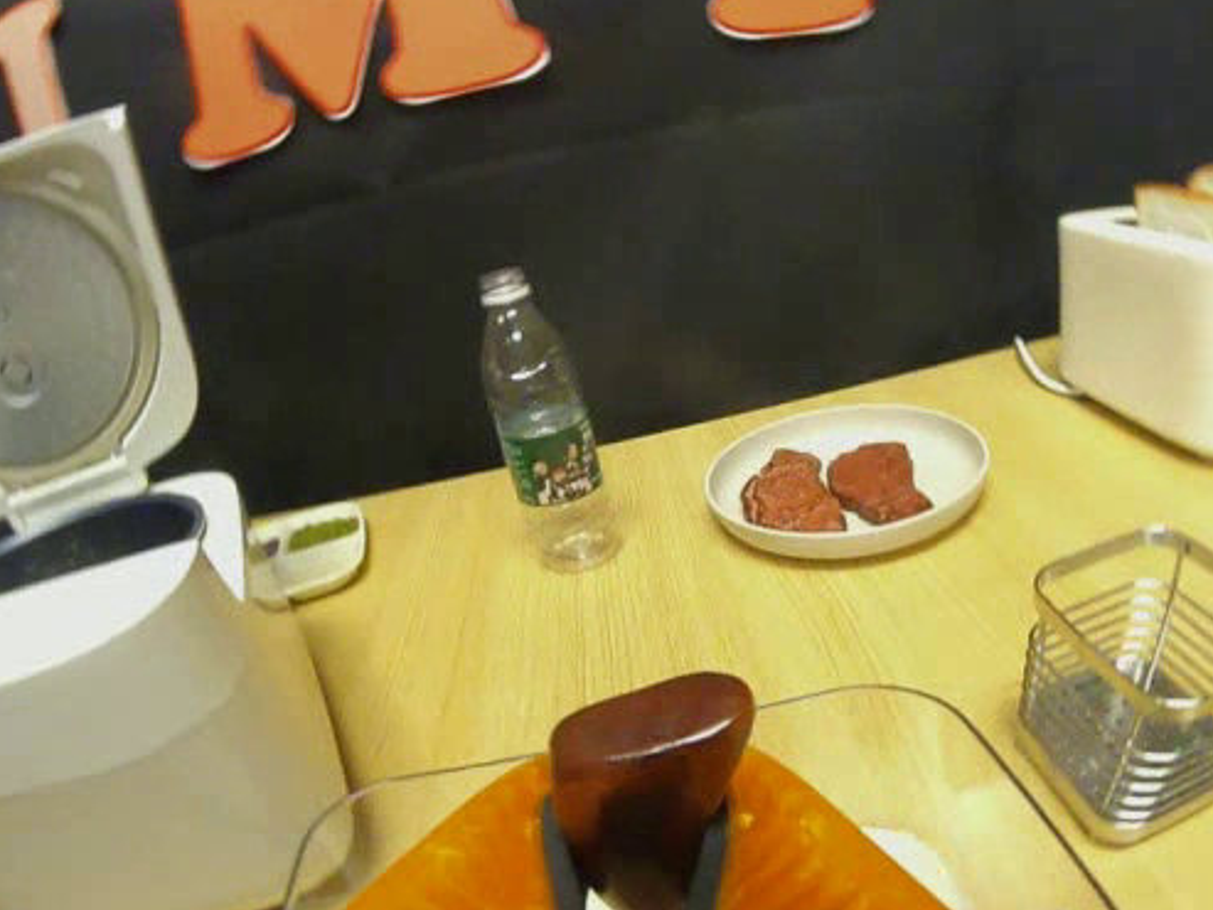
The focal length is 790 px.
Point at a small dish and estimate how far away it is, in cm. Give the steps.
Position in the image: (825, 434)
Opposite edges: (704, 491), (987, 474)
Apparent span = sqrt((987 - 704)^2 + (491 - 474)^2) = 284 px
True span ≈ 20.6 cm
Depth = focal length * true span / apparent span = 790 * 20.6 / 284 = 57.3 cm
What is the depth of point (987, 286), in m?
0.736
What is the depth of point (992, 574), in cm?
41.1
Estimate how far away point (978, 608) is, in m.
0.387
